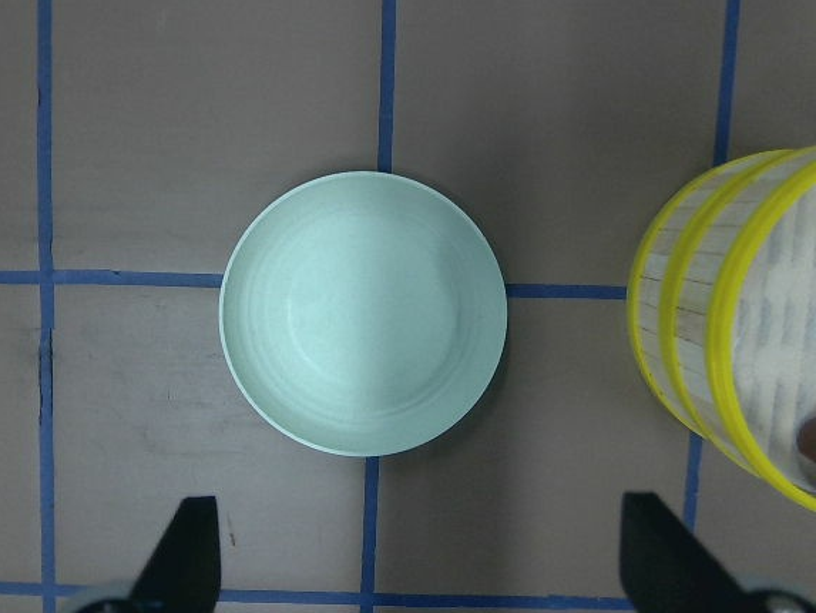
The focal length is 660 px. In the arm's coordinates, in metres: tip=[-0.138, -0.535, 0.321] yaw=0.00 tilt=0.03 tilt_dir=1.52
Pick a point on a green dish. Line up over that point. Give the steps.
Green dish: at (362, 314)
Spot straight below the gripper: (380, 318)
Offset right in the picture ≈ -0.013 m
Offset up in the picture ≈ 0.004 m
Picture right, in the arm's axes = (cos(yaw), sin(yaw)) = (cos(0.00), sin(0.00)) = (1.000, 0.000)
Picture up, in the arm's axes = (-sin(yaw), cos(yaw)) = (0.000, 1.000)
Move = offset right · picture right + offset up · picture up = -0.013 · (1.000, 0.000) + 0.004 · (0.000, 1.000) = (-0.013, 0.004) m
Goal = tip + move = (-0.138, -0.535) + (-0.013, 0.004) = (-0.151, -0.531) m
Length of the move = √((-0.013)² + 0.004²) = 0.014 m
Already lined up (within 0.02 m)? 0.014 < 0.02, so yes
